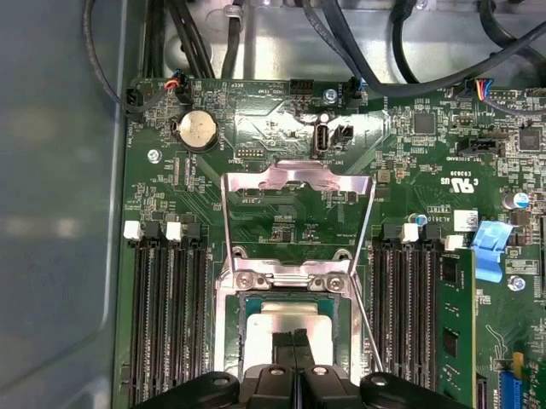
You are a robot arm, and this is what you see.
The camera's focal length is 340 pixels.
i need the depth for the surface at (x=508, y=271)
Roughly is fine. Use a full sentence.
In camera coordinates, the surface at (x=508, y=271) has a depth of 7 inches.

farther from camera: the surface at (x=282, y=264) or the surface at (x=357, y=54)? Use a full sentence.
Comparing how far the surface at (x=282, y=264) and the surface at (x=357, y=54) are from the camera, the farther is the surface at (x=282, y=264).

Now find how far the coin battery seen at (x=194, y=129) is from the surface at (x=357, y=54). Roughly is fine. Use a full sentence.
The distance of the surface at (x=357, y=54) from the coin battery seen at (x=194, y=129) is about 3 inches.

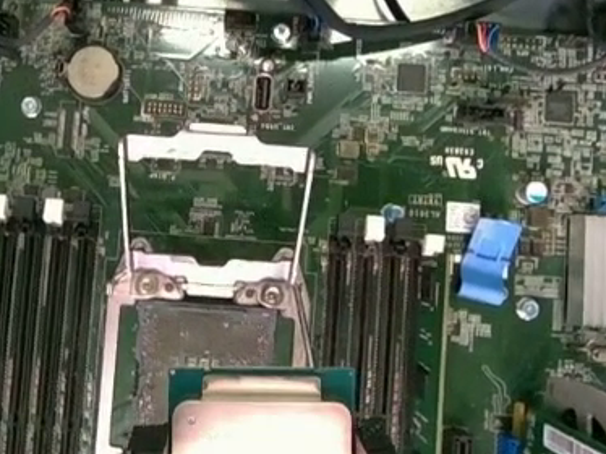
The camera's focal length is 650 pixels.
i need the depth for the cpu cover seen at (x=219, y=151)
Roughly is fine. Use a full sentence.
In camera coordinates, the cpu cover seen at (x=219, y=151) has a depth of 10 inches.

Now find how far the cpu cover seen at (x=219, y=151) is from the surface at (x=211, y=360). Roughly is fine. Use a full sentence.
The distance of the surface at (x=211, y=360) from the cpu cover seen at (x=219, y=151) is about 3 inches.

